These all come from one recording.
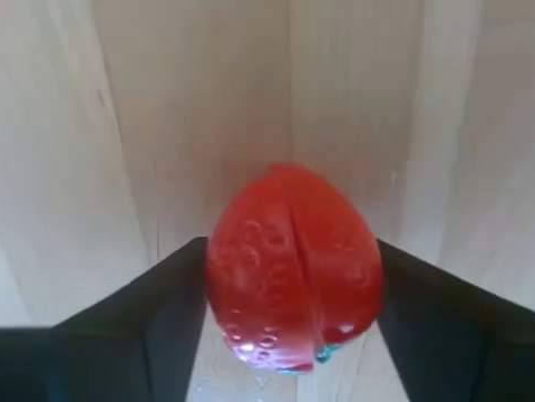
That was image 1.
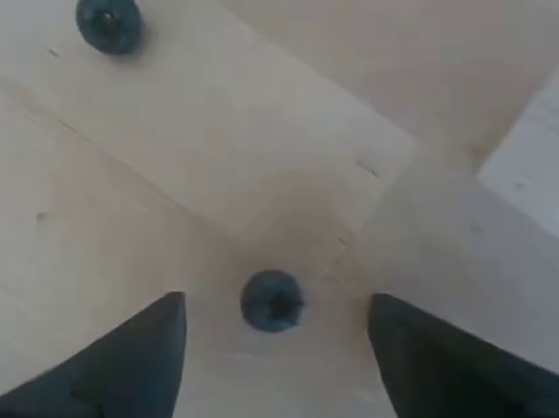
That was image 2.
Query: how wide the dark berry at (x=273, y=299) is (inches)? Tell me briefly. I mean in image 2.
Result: Around 0.6 inches, I'd say.
